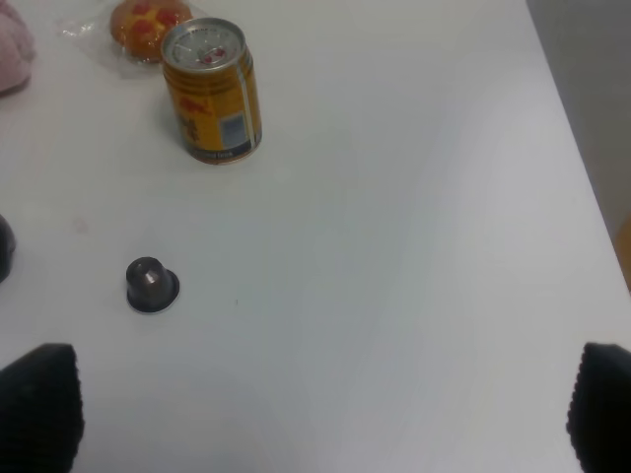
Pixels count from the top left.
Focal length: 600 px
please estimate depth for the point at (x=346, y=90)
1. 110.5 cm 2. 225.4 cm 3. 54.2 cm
3.

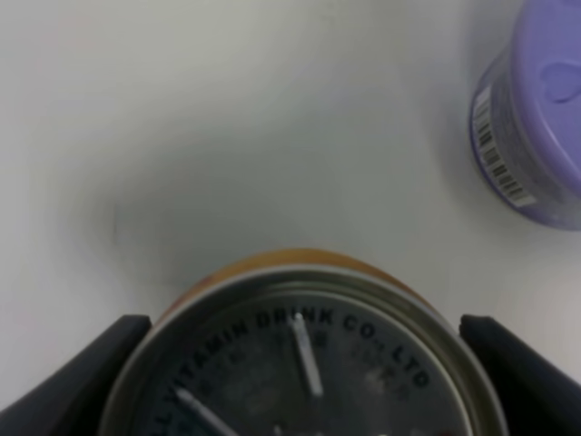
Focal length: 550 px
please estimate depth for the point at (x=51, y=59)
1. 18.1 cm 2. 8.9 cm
1.

